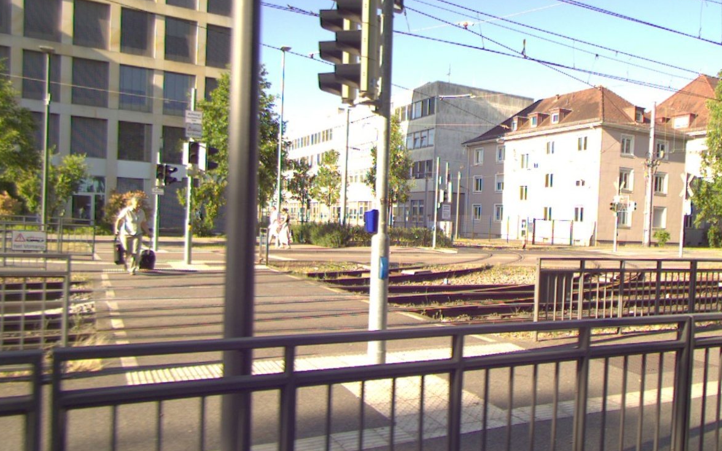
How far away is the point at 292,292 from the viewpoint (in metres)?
10.9

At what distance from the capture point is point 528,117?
194 ft

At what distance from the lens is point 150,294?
33.1ft

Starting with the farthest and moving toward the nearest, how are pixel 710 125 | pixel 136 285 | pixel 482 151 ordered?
1. pixel 482 151
2. pixel 710 125
3. pixel 136 285

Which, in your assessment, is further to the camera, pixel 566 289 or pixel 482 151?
pixel 482 151

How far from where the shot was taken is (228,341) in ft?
21.6

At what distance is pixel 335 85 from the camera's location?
528 cm

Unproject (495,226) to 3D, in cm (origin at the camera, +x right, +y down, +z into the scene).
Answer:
(1400, 3, 6177)

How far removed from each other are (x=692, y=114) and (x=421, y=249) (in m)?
52.2

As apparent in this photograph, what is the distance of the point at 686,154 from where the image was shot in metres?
63.5

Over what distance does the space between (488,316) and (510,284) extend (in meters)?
4.19

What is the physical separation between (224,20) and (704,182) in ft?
189

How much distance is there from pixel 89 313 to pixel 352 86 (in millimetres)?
5169

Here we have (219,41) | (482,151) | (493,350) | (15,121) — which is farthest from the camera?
(482,151)

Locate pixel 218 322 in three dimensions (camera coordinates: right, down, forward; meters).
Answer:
(-1.73, 1.16, 7.68)

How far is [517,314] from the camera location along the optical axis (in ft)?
34.5

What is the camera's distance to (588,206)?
49.8 meters

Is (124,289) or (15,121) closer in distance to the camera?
(124,289)

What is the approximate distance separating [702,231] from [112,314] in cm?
6093

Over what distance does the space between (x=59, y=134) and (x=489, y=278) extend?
35.3 meters

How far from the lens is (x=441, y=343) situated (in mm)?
6720

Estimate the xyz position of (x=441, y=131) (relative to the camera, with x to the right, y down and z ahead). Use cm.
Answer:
(1011, -1113, 7435)

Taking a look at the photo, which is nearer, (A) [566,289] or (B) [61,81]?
(A) [566,289]
